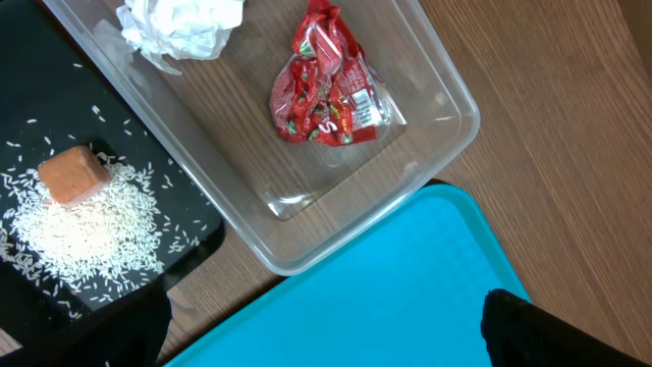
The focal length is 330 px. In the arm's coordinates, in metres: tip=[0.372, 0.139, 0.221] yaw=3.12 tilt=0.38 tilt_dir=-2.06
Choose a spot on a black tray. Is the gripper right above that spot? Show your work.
Black tray: at (53, 91)
Going straight down, the gripper lands at: (284, 192)
Offset right in the image ≈ -0.190 m
Offset up in the image ≈ 0.089 m
Image right, in the arm's axes = (cos(yaw), sin(yaw)) = (cos(3.12), sin(3.12)) = (-1.000, 0.022)
Image up, in the arm's axes = (-sin(yaw), cos(yaw)) = (-0.022, -1.000)
Move = offset right × image right + offset up × image up = -0.190 × (-1.000, 0.022) + 0.089 × (-0.022, -1.000) = (0.188, -0.093) m
Target = tip + move = (0.372, 0.139) + (0.188, -0.093) = (0.560, 0.046) m
Length of the move = √(0.188² + (-0.093)²) = 0.210 m
Lined up (within 0.02 m)? 0.210 ≥ 0.02, so no
